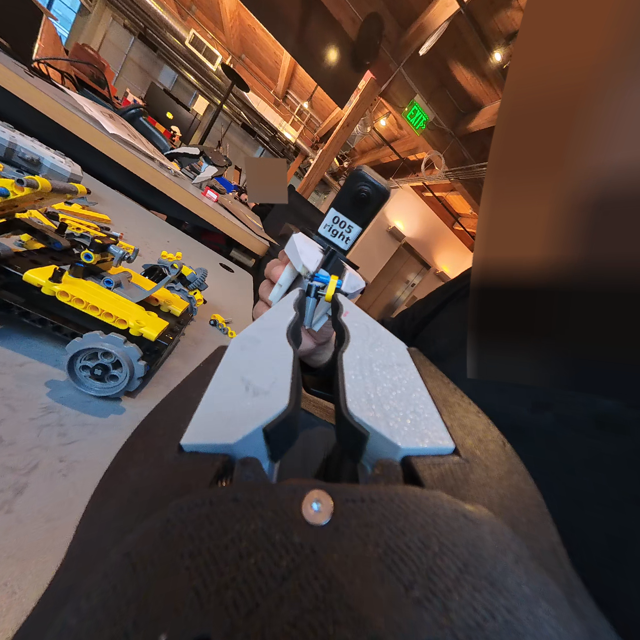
In this picture, how far from the camera is point [430, 103]? Reply in plain English.
The camera's distance to point [430, 103] comes out to 140.0 inches.

How far is point [60, 496] away from point [430, 103]? Reply in plain English.
As the crow flies, point [60, 496] to point [430, 103] is 188.7 inches.

How far does point [239, 439] lie from the point of view of this shot? Reply in plain English.
The range from the camera to point [239, 439] is 2.6 inches.

Tell me: point [498, 20] or point [79, 242], which is nearer the camera? Reply in plain English.
Between point [498, 20] and point [79, 242], the one more in the foreground is point [79, 242].

